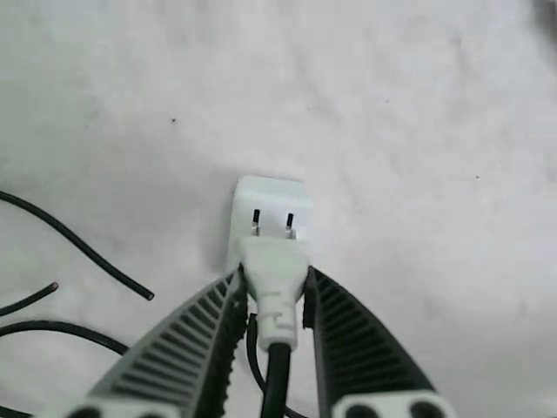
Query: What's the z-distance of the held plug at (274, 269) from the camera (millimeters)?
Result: 123 millimeters from the camera.
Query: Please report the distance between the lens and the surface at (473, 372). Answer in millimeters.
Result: Roughly 187 millimeters from the viewpoint.
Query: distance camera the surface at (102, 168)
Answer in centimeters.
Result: Its depth is about 14.8 centimeters.
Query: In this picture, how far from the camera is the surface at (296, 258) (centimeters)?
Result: The depth is 12.7 centimeters.
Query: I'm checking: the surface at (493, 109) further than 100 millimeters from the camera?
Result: Yes
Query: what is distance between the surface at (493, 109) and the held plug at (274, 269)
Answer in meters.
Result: My estimate is 0.088 meters.
